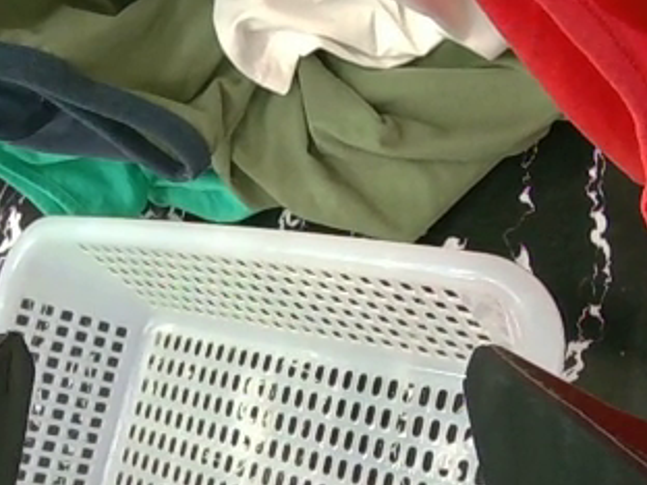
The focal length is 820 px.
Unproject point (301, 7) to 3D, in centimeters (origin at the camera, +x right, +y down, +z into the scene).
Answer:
(-1.2, -11.8, 40.8)

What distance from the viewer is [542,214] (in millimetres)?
429

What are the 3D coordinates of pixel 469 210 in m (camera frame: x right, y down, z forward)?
(0.079, -0.017, 0.452)

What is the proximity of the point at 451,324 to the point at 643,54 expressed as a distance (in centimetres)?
16.0

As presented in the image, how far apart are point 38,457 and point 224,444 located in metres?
0.12

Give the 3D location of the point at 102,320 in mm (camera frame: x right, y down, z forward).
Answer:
(-146, 51, 526)

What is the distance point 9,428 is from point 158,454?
1.283 feet

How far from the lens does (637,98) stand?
24.5 centimetres

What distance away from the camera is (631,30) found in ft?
0.78

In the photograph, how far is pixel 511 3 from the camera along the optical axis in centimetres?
23.5

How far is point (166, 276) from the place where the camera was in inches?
18.42

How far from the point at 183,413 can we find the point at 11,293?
131mm

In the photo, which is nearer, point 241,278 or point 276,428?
point 241,278

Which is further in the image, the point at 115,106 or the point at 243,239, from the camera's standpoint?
the point at 243,239

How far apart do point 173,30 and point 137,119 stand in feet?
0.17

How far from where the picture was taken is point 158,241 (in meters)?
0.42

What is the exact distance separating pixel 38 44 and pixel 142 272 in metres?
0.20

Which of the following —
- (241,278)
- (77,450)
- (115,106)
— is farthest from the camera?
(77,450)

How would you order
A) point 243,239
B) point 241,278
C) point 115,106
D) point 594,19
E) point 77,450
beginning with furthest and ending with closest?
1. point 77,450
2. point 241,278
3. point 243,239
4. point 115,106
5. point 594,19

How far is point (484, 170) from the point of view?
0.43 m

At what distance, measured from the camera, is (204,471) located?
0.48m

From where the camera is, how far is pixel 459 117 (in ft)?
1.40

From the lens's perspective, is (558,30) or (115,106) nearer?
(558,30)
